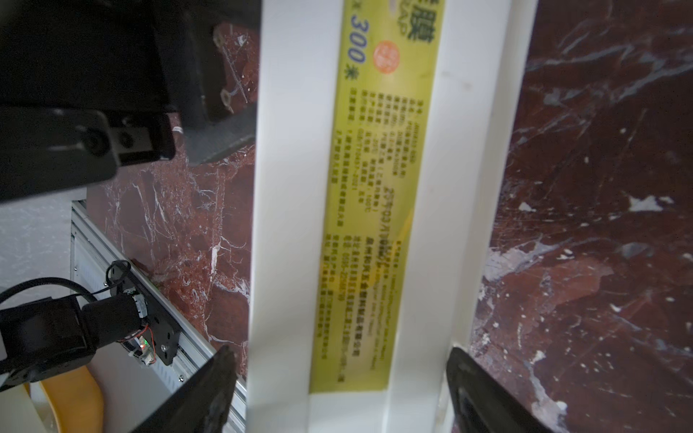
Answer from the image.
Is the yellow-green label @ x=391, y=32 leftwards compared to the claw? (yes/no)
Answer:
No
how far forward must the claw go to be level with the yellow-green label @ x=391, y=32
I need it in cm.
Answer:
2.0
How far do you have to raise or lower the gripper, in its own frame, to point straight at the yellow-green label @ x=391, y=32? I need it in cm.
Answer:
up 10.1
